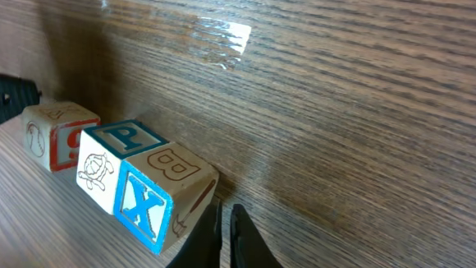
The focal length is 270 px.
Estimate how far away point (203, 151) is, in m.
0.120
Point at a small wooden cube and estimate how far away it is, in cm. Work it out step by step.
Position in the image: (56, 121)
Endpoints: (37, 161), (70, 102)
Span in pixels = sqrt((70 - 37)^2 + (161 - 102)^2) = 68 px
True span: about 3.7 cm
Distance from the camera = focal length * true span / span in pixels = 270 * 3.7 / 68 = 14.7 cm
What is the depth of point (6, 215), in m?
0.281
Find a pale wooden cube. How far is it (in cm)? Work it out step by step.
Position in the image: (168, 180)
Endpoints: (133, 233), (187, 149)
Span in pixels = sqrt((187 - 133)^2 + (233 - 149)^2) = 100 px
True span: about 4.1 cm
Distance from the camera = focal length * true span / span in pixels = 270 * 4.1 / 100 = 11.1 cm
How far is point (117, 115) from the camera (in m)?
0.150
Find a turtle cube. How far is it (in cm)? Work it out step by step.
Position in the image: (116, 140)
Endpoints: (84, 190), (136, 121)
Span in pixels = sqrt((136 - 84)^2 + (190 - 121)^2) = 86 px
True span: about 4.0 cm
Distance from the camera = focal length * true span / span in pixels = 270 * 4.0 / 86 = 12.6 cm
